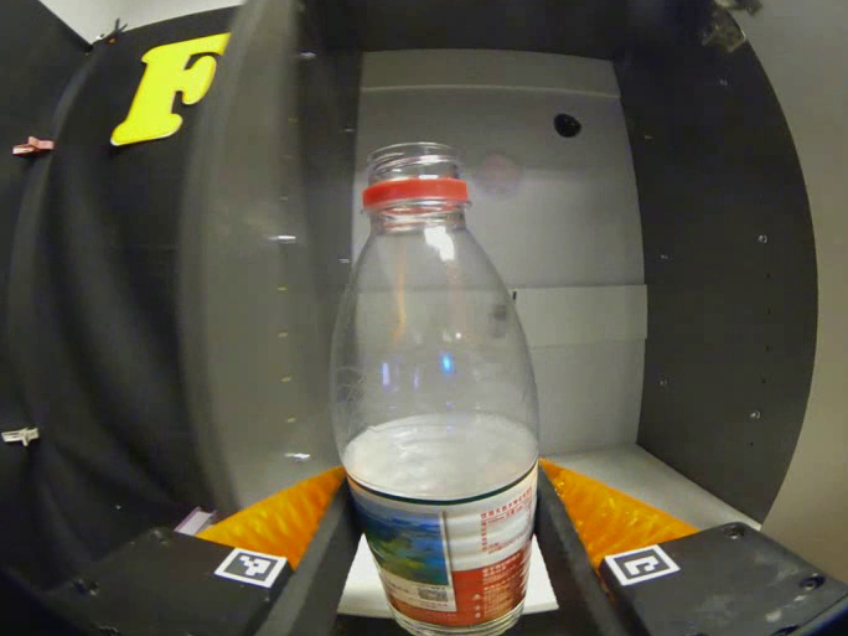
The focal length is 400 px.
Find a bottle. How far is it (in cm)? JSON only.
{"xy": [438, 410], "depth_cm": 9.3}
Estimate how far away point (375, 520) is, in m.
0.094
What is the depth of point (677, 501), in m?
0.276
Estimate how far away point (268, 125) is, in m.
0.206
